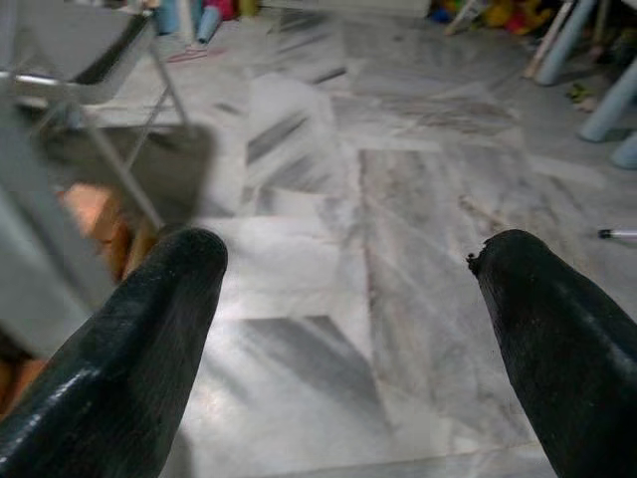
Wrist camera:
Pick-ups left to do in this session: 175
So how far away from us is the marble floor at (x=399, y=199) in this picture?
Around 48.1 in.
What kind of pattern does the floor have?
It has a marbled pattern of grey streaks and patches on a paler background.
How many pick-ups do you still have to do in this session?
I still have 175 pick-ups to do in this session.
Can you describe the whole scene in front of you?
I'm looking across a grey and white floor, with my two dark gripper fingers reaching in from the lower corners. A chair with thin metal legs stands at the upper left, and light blue legs of furniture are at the upper right. Some brightly coloured items lie blurred along the far edge of the room.
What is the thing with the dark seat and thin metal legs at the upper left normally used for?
Sitting on
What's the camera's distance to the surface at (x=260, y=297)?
Close to 37.6 in.
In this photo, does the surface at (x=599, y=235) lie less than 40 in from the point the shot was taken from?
nope
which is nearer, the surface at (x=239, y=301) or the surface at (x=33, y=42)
The nearer one is the surface at (x=33, y=42).
